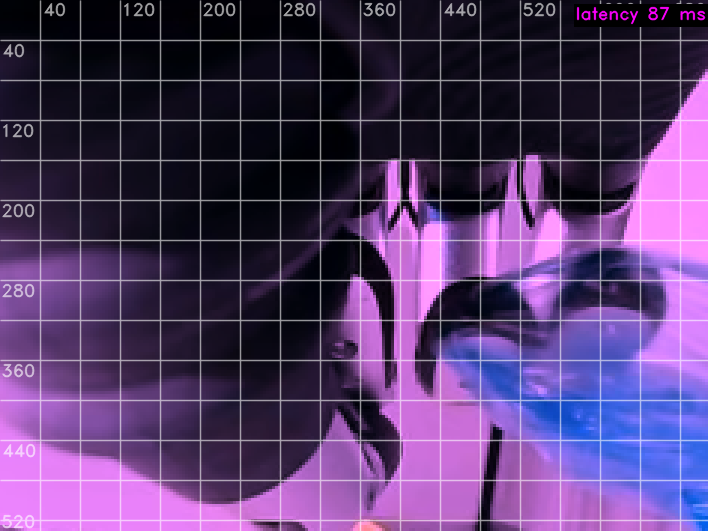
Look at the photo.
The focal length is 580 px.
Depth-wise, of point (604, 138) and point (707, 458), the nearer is point (604, 138).
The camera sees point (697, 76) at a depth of 3 inches.
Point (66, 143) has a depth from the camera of 2 inches.
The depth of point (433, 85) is 3 inches.
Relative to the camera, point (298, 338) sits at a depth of 3 inches.
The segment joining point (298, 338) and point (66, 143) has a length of 1 inch.
